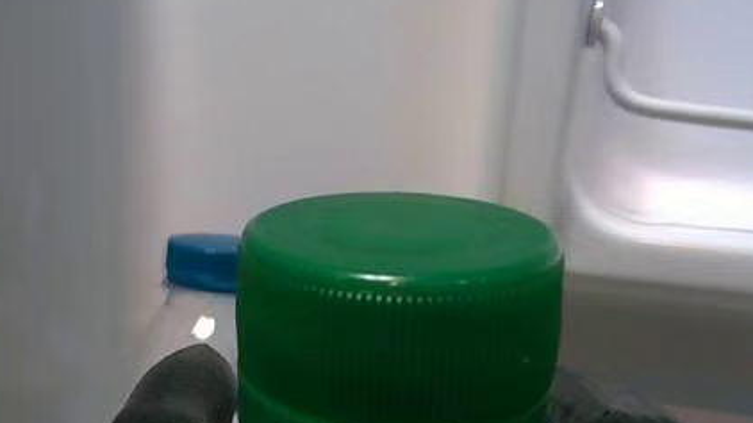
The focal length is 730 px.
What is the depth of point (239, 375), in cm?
7.3
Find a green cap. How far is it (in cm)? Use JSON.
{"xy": [397, 338], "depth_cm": 6.0}
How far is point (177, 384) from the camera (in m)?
0.08
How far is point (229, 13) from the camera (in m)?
0.24
